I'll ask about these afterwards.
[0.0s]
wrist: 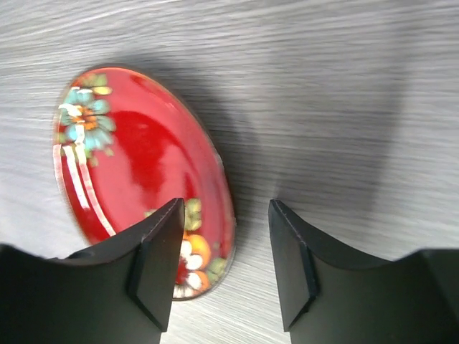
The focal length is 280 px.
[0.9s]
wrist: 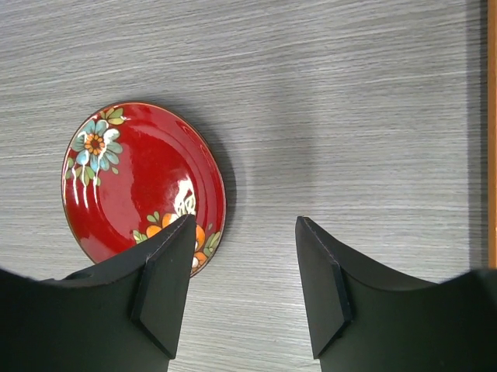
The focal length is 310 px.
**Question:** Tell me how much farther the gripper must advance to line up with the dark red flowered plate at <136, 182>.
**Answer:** 3.5 in

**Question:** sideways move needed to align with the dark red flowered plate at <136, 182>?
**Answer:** left by 3.8 in

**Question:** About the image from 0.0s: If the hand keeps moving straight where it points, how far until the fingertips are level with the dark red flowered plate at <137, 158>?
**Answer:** 1.6 in

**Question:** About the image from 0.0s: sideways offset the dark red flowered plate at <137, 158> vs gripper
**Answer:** left by 2.3 in

